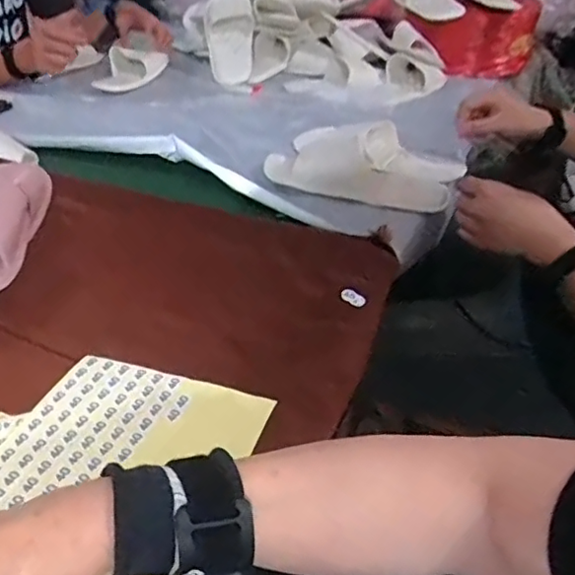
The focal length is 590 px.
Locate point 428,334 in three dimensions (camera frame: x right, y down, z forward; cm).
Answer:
(19.7, 6.8, 83.6)

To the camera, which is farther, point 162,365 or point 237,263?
point 237,263

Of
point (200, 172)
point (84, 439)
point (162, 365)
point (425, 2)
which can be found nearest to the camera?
point (84, 439)

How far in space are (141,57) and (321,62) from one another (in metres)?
0.405

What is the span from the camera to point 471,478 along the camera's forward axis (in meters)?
0.302

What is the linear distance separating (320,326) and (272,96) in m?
0.857

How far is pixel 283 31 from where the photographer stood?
1460mm

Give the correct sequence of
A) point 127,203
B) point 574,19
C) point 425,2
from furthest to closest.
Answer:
point 574,19
point 425,2
point 127,203

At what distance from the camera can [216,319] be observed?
1.635 feet

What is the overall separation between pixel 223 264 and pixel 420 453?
0.975ft

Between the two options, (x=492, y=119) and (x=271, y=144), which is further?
(x=271, y=144)

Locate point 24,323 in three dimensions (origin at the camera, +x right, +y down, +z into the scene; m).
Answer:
(-0.224, 0.031, 0.495)

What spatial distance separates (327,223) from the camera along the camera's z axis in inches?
32.71

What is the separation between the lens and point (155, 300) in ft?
1.720

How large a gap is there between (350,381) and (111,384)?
17.9 cm

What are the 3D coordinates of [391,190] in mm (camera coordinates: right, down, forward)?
(152, -140, 904)

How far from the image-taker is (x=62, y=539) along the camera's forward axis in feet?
0.772

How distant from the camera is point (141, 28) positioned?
57.76 inches

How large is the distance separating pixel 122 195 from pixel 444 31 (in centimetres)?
101.0

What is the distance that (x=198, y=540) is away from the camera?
25.5 cm

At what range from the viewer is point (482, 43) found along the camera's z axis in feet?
4.706

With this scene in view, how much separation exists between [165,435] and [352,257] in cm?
26.4

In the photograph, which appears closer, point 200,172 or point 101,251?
point 101,251
